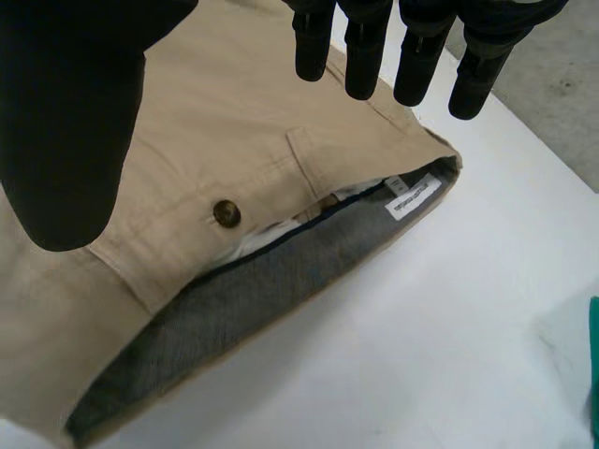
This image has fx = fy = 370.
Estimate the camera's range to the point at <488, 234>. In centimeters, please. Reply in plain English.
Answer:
In camera coordinates, the point at <488, 234> has a depth of 36.2 centimeters.
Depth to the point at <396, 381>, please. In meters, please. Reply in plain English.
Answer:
From the viewpoint of this photo, the point at <396, 381> is 0.233 meters away.
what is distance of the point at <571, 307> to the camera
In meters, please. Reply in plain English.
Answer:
The point at <571, 307> has a depth from the camera of 0.349 meters.
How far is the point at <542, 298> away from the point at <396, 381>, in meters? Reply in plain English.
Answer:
Measured in 3D, the distance from the point at <542, 298> to the point at <396, 381> is 0.198 meters.
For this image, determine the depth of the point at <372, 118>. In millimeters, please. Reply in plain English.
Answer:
Seen from the camera, the point at <372, 118> lies at a depth of 368 millimeters.
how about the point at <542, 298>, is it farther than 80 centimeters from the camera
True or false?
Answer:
False.
